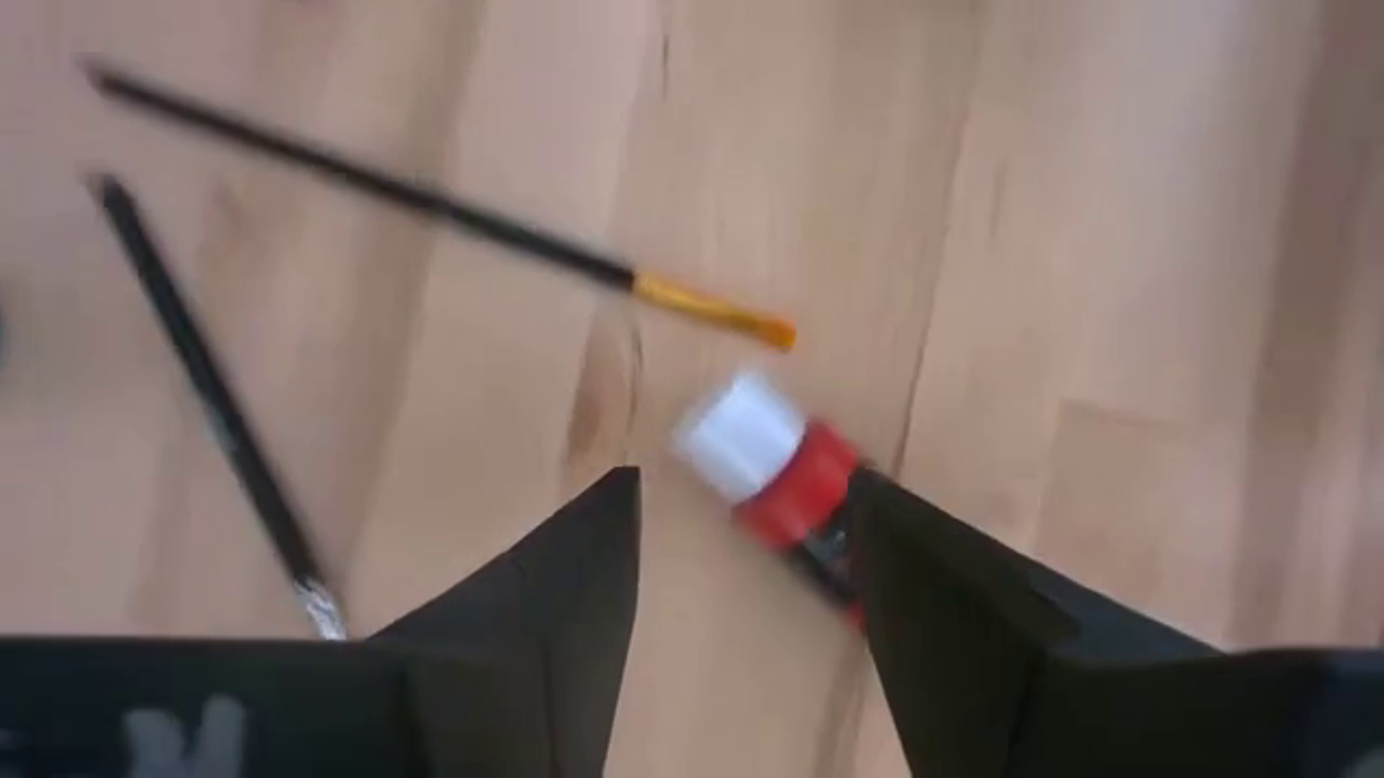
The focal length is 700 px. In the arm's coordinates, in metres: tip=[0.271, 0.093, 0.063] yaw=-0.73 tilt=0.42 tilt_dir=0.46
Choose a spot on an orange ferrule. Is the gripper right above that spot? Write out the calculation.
Orange ferrule: at (714, 307)
Spot straight below the gripper: (679, 473)
Error right in the picture ≈ 0.009 m
Error up in the picture ≈ 0.043 m
Picture right, in the arm's axes = (cos(yaw), sin(yaw)) = (cos(-0.73), sin(-0.73)) = (0.745, -0.667)
Picture up, in the arm's axes = (-sin(yaw), cos(yaw)) = (0.667, 0.745)
Move = error right × picture right + error up × picture up = 0.009 × (0.745, -0.667) + 0.043 × (0.667, 0.745) = (0.035, 0.026) m
New position = tip + move = (0.271, 0.093) + (0.035, 0.026) = (0.306, 0.119) m
Distance to move = √(0.035² + 0.026²) = 0.044 m
Lined up (within 0.02 m)? 0.044 ≥ 0.02, so no
